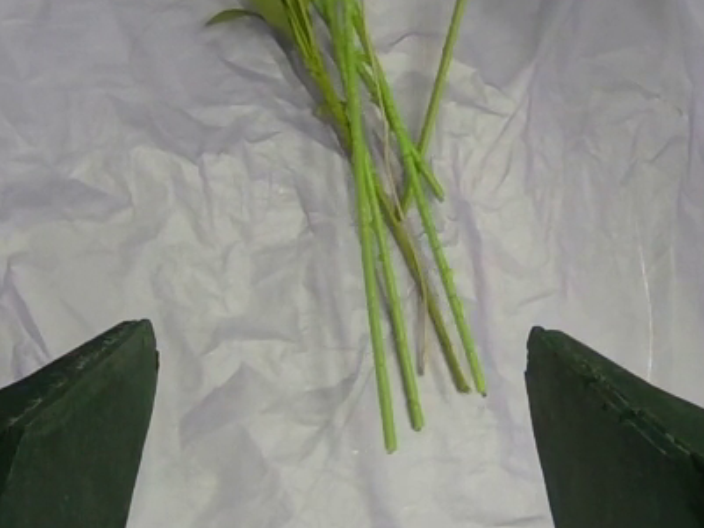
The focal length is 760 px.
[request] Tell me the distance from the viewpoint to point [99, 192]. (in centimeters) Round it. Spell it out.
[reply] thirty-four centimetres
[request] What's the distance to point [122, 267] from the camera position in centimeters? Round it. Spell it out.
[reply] thirty-four centimetres
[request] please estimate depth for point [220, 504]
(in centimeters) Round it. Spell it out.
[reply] thirty-five centimetres
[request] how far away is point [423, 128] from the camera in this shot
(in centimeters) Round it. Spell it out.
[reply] forty centimetres
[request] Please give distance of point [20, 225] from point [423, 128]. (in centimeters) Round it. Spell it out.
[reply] twenty-one centimetres
